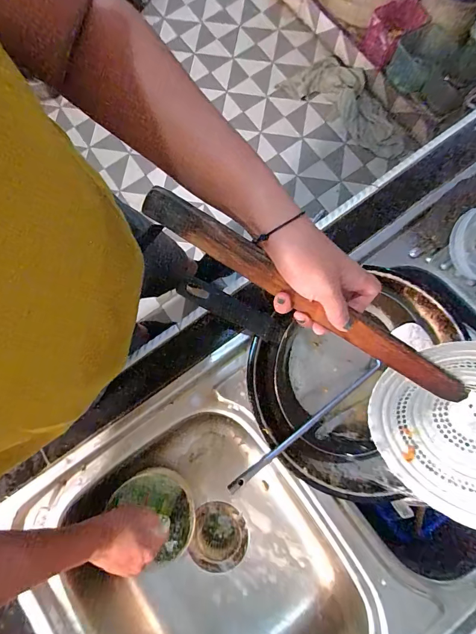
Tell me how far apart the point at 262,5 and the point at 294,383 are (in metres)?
2.051

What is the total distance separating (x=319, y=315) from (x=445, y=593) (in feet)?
1.462

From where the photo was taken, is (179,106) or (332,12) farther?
(332,12)

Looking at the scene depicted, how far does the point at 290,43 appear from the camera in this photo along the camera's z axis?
1.715m

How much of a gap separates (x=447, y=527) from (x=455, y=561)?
40mm

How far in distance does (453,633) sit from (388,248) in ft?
1.736

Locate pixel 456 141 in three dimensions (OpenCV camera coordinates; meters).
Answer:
(0.371, -0.299, 0.596)

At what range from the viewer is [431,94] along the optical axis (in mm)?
1421

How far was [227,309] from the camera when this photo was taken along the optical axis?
0.552 meters

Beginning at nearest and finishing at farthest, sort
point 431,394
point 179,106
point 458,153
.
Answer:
point 179,106 < point 431,394 < point 458,153

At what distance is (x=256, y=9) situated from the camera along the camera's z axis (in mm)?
1742

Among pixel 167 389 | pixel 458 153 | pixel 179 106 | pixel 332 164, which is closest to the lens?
pixel 179 106

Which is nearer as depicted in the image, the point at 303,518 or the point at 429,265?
the point at 429,265

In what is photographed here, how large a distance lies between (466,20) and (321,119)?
1.920 ft

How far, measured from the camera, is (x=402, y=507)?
531 millimetres

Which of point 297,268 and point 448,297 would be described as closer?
point 297,268

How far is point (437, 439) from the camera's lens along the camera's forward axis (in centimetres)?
41.4

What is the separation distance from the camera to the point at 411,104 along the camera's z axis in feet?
4.828

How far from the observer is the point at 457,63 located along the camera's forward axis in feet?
4.372

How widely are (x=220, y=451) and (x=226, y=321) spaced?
0.870 feet

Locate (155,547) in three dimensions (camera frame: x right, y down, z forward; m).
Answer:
(-0.118, 0.326, 0.517)

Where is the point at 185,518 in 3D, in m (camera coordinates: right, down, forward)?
(-0.086, 0.327, 0.591)

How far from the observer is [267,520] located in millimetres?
646
